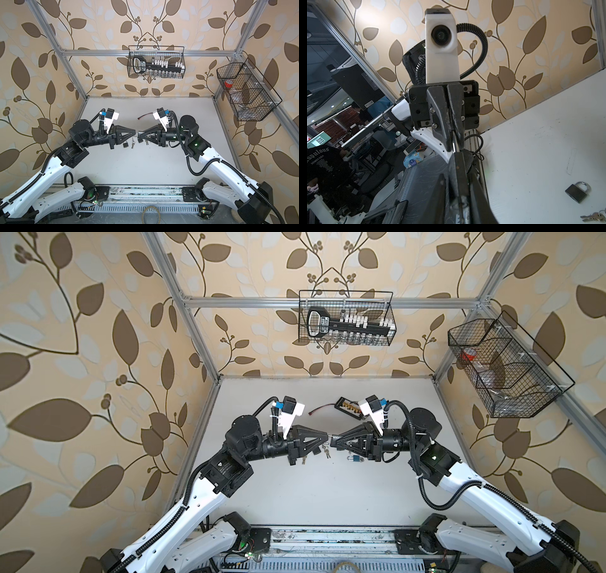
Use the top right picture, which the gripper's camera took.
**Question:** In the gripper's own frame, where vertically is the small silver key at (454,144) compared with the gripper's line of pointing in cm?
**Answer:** Up by 1.4 centimetres

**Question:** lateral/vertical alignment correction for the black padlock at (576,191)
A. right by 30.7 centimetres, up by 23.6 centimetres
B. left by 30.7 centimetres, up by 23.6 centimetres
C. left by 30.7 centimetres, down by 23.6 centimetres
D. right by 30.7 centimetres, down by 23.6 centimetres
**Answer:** D.

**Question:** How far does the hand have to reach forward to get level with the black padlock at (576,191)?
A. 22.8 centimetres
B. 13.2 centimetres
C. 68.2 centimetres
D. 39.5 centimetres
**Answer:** B.

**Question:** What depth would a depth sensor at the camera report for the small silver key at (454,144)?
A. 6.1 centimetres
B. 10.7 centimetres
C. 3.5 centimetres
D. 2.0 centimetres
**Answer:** B.

